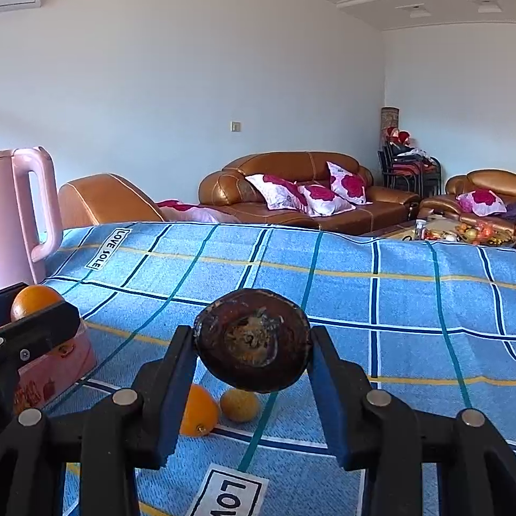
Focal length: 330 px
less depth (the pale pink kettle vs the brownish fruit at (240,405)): The brownish fruit.
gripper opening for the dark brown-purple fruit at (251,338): 1.6in.
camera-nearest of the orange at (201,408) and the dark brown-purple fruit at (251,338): The dark brown-purple fruit.
